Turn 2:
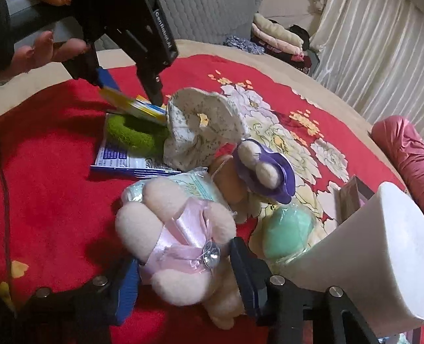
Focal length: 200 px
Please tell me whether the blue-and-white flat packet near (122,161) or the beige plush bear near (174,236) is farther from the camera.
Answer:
the blue-and-white flat packet
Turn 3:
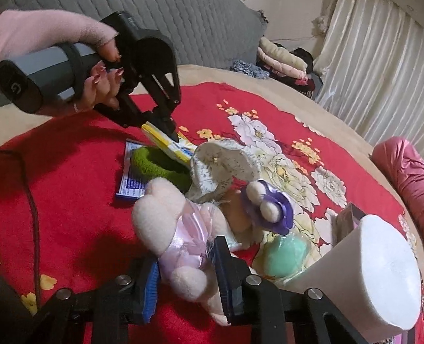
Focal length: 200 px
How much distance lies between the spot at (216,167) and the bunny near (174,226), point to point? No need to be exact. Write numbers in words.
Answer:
four inches
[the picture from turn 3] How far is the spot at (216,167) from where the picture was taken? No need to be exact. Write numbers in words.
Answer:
seven inches
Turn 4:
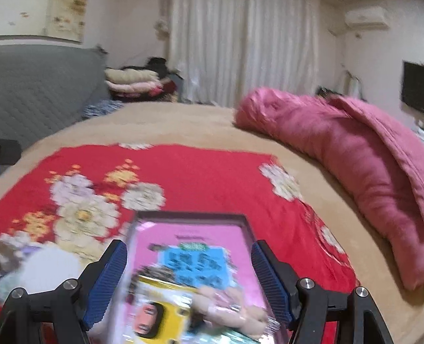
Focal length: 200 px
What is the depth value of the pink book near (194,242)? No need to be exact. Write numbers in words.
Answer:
fourteen inches
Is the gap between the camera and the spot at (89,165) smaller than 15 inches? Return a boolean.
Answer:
false
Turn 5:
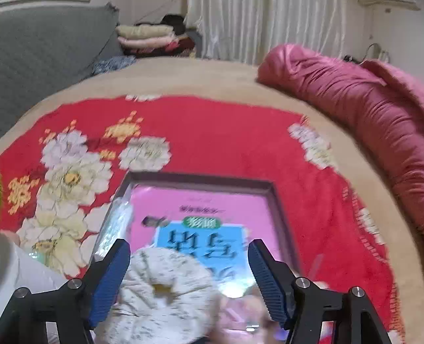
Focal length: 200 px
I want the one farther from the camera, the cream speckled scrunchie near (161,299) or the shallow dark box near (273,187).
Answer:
the shallow dark box
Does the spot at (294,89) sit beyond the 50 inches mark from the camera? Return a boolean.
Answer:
false
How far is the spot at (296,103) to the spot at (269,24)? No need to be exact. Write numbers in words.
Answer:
eighty-three inches
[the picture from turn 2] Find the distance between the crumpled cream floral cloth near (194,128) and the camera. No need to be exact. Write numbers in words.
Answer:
six inches
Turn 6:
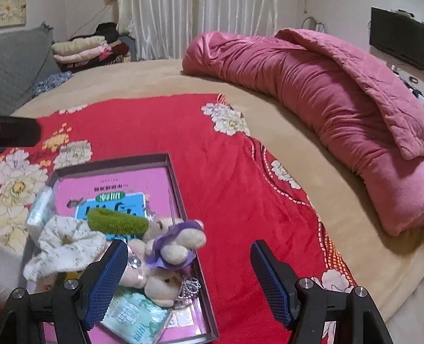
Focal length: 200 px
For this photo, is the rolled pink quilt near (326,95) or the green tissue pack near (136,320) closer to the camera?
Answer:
the green tissue pack
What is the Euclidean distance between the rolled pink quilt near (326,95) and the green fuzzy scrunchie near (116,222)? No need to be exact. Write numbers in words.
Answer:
twenty-two inches
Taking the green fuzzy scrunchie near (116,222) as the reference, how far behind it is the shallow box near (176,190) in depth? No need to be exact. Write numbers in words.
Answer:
four inches
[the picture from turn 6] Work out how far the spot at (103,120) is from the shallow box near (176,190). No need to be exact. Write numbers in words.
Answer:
fifteen inches
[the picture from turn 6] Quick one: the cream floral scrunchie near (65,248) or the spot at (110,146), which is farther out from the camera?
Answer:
the spot at (110,146)
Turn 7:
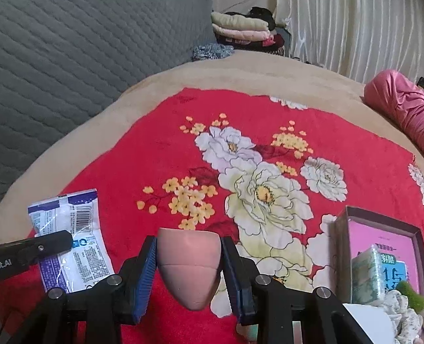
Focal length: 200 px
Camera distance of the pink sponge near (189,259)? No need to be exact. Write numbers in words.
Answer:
four inches
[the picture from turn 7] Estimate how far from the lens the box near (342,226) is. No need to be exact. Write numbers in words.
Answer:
ten inches
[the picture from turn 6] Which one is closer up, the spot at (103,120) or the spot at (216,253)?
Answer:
the spot at (216,253)
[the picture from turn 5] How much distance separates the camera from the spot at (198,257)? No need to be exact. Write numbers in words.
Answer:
nine inches
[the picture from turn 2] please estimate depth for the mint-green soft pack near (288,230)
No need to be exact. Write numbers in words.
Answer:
six inches
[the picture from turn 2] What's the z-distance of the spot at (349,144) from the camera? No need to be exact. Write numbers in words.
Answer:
nineteen inches
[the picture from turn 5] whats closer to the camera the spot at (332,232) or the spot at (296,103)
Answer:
the spot at (332,232)
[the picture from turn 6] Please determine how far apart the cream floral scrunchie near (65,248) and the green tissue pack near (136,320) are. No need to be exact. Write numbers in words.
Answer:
four inches
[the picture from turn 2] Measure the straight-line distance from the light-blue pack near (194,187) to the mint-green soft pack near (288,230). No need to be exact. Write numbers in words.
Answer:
three inches
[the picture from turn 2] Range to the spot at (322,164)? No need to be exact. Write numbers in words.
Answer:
thirteen inches
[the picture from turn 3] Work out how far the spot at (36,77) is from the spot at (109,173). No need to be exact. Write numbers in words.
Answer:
six inches
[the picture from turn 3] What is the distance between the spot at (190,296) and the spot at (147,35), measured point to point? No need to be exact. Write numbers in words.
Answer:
eight inches
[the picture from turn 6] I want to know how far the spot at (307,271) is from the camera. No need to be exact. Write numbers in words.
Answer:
nine inches
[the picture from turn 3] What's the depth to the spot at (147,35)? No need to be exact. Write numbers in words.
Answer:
six inches
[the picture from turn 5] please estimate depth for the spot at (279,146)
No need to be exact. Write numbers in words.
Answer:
eighteen inches
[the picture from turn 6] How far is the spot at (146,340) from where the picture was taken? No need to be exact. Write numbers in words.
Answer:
five inches
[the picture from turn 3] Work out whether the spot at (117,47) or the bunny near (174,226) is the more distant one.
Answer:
the spot at (117,47)
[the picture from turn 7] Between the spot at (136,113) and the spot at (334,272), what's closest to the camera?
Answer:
the spot at (334,272)
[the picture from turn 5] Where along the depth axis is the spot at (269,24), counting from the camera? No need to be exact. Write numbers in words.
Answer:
eighty-one inches
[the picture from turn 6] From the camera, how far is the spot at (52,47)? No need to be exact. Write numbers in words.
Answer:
forty-four inches
